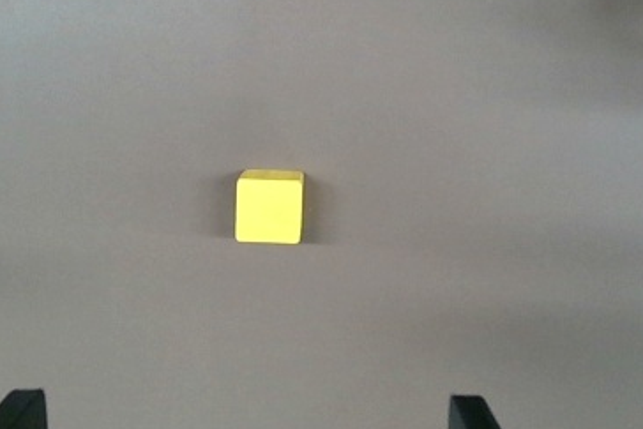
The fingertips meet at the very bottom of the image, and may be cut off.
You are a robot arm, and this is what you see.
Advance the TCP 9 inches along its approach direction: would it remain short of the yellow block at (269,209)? Yes
